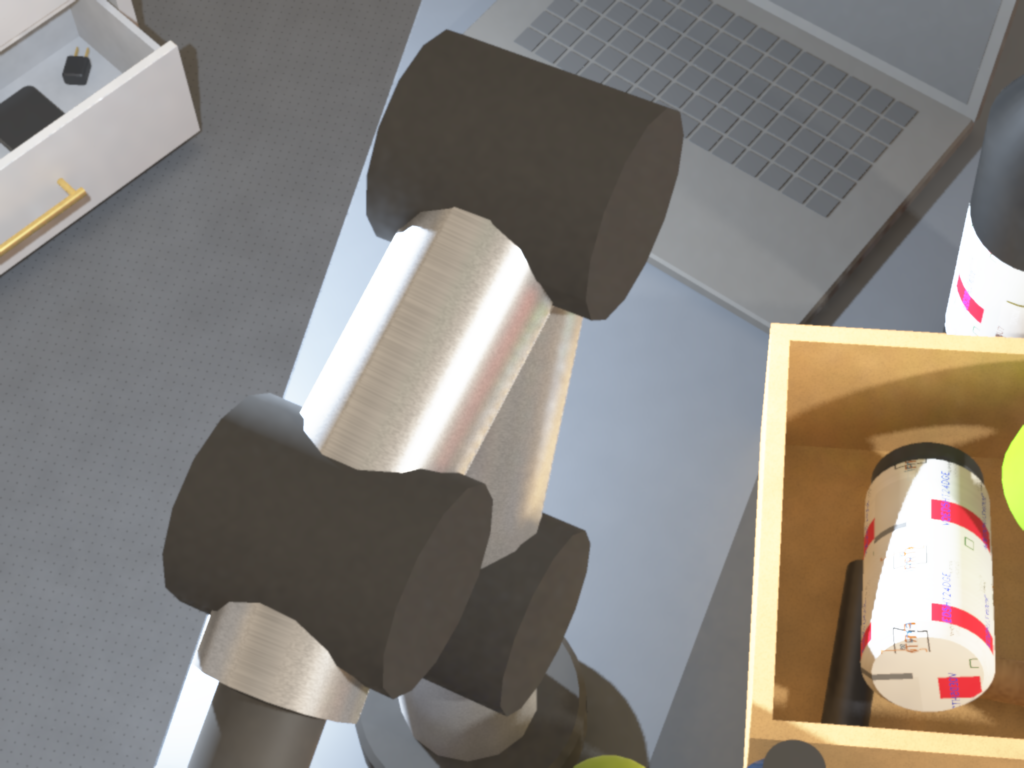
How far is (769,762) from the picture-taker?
3.371ft

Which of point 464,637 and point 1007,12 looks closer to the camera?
point 464,637

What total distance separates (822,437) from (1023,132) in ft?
0.848

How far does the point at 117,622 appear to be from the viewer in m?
2.162

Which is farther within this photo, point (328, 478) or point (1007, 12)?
point (1007, 12)

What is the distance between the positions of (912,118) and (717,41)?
0.487 ft

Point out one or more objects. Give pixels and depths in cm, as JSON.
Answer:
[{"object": "laptop", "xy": [779, 122], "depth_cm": 147.4}]

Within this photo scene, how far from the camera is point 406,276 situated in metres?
0.943

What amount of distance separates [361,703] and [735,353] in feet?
1.689

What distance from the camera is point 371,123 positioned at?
2.494 metres

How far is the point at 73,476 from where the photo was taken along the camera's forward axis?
2256 mm

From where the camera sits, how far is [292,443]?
0.933 metres

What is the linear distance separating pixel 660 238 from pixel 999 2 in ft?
0.878

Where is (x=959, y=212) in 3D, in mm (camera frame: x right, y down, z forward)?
(299, -114, 1441)

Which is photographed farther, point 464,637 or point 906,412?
point 906,412

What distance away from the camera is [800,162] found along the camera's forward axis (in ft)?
4.771

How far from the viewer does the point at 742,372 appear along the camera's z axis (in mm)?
1382

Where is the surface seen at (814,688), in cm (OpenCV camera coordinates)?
(17.6, 17.7, 125.8)
